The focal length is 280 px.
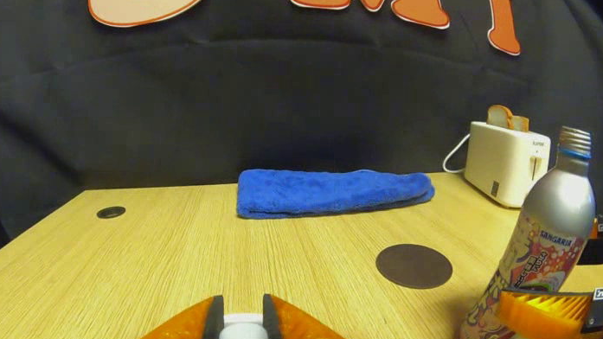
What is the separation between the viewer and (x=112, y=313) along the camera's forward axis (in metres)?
0.185

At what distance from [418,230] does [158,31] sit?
58.1 cm

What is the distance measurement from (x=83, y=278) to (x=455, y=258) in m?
0.460

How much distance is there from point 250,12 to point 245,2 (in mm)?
26

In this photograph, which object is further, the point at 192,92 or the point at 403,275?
the point at 192,92

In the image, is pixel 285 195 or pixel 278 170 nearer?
pixel 285 195

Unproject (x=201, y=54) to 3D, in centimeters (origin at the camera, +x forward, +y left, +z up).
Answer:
(44.0, 17.0, 24.3)

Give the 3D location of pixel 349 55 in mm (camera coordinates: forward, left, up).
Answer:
(484, -102, 243)

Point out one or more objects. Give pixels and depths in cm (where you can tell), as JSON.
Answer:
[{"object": "dark round coaster", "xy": [413, 265], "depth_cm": 29.3}, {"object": "wooden table", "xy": [99, 273], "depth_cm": 24.1}, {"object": "folded blue towel", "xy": [333, 191], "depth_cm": 47.4}, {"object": "white toaster", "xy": [506, 161]}, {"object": "bottle", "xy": [535, 247]}]

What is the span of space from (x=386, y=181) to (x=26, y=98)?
76.5cm

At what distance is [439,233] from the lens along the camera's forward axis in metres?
0.369

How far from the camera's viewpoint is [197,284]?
257 mm

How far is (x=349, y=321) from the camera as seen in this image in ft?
0.698

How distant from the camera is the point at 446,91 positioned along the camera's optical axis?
53.1 centimetres

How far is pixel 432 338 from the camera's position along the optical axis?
180 millimetres

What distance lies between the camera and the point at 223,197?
1.643ft

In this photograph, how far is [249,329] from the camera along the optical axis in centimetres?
10.5
